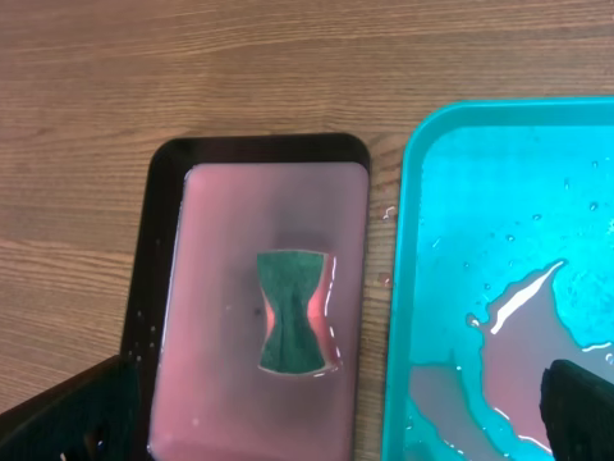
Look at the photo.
Query: does the spot at column 548, row 402 sit further than 3 inches away from the lens
Result: yes
Query: Is the spot at column 164, row 113 out past 7 inches from the camera?
Result: yes
Query: Report the depth value at the spot at column 397, row 88.
Result: 13 inches, roughly.
Query: Which is nearer in depth, the spot at column 438, row 436 or the spot at column 224, row 191?
Result: The spot at column 438, row 436 is closer.
